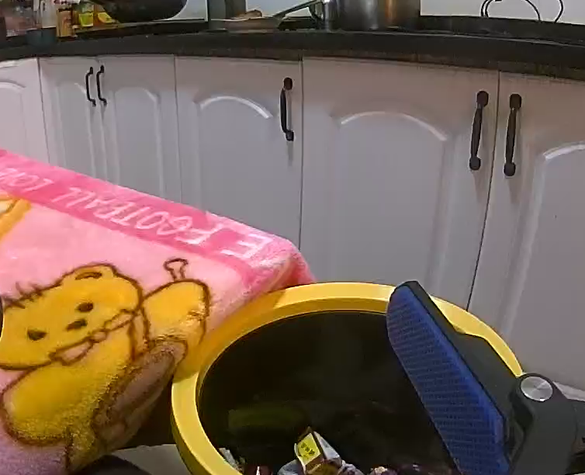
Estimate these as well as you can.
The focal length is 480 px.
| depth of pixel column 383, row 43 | 752 millimeters. |
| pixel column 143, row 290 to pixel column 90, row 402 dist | 113 millimeters. |
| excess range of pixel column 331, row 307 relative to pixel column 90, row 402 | 192 millimeters. |
